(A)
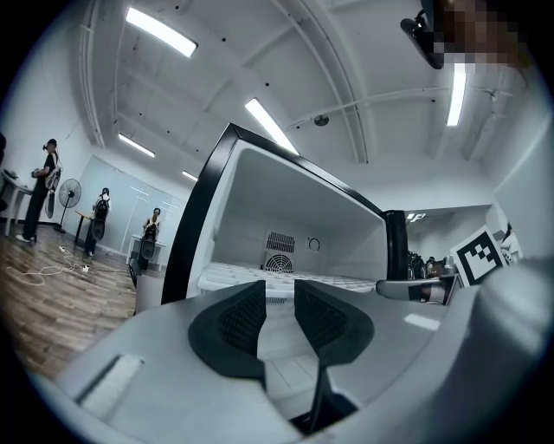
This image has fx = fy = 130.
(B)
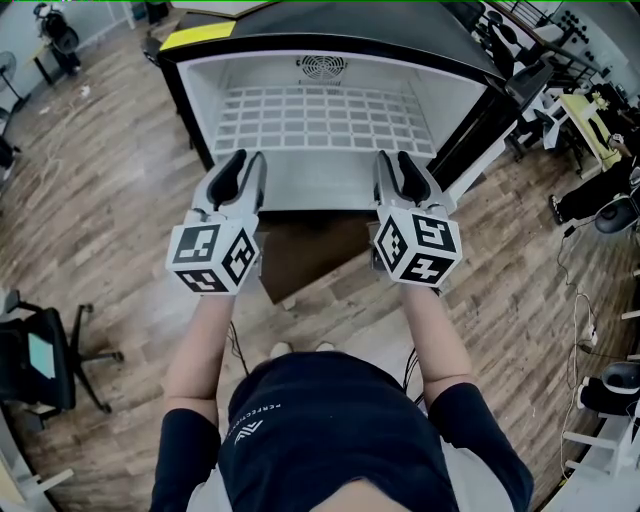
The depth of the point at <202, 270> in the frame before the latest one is 0.10 m.
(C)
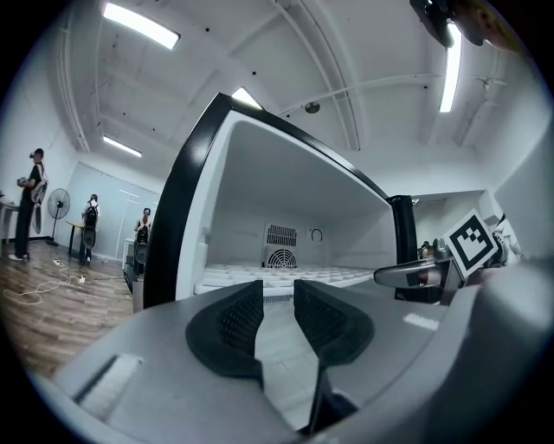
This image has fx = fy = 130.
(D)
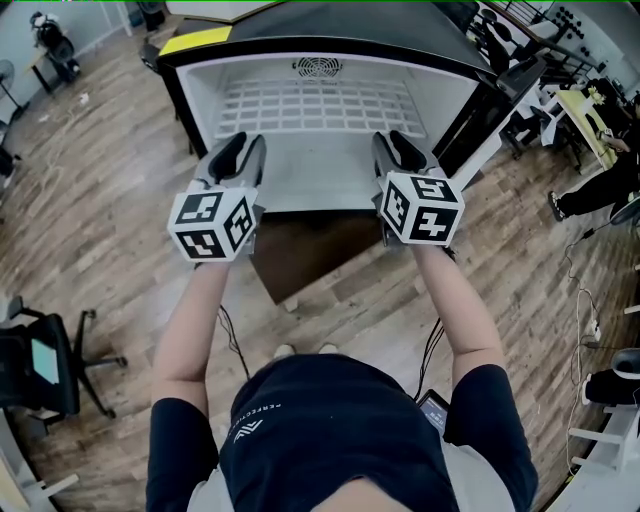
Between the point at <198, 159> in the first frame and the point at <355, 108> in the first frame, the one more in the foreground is the point at <355, 108> in the first frame.
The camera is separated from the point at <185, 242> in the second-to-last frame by 0.07 m.
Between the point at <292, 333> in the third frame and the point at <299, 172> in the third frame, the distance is 0.40 m.
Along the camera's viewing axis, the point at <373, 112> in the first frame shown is 1.44 m out.
